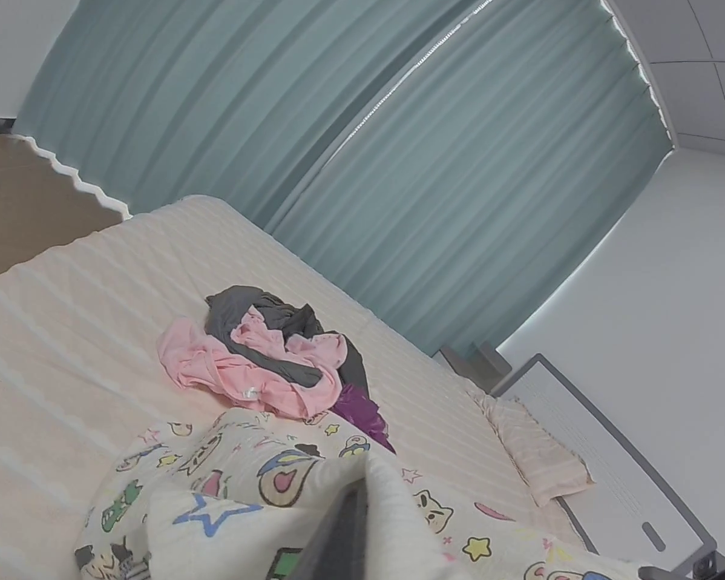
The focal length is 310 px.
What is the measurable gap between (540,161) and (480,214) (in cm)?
49.9

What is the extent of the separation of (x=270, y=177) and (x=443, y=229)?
3.133ft

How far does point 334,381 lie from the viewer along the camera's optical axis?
50.2 cm

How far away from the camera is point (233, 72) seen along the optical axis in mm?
1260

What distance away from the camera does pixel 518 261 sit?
1889mm

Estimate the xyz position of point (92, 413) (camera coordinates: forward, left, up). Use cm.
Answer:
(26.4, 30.1, -12.8)

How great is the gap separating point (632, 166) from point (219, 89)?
260.6 centimetres

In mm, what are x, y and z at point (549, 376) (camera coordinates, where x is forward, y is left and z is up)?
(1656, -1129, -498)

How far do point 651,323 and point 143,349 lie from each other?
6.941ft

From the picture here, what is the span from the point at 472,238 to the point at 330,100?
1.065m

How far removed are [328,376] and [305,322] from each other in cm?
23.9

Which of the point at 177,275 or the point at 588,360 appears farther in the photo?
the point at 588,360

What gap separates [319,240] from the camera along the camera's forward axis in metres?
1.630

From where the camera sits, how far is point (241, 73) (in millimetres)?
1269

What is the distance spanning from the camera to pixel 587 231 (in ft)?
6.188

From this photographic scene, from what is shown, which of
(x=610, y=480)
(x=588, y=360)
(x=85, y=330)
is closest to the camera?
(x=85, y=330)

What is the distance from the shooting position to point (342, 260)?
1692mm

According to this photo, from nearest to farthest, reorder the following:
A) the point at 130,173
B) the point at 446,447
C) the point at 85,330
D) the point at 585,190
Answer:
the point at 85,330 → the point at 446,447 → the point at 130,173 → the point at 585,190

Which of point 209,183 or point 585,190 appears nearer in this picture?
point 209,183

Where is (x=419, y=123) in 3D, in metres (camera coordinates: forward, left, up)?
(1.478, -0.278, 0.842)

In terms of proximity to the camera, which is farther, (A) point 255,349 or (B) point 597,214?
(B) point 597,214

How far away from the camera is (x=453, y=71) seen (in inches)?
54.73

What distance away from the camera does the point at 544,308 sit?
79.75 inches
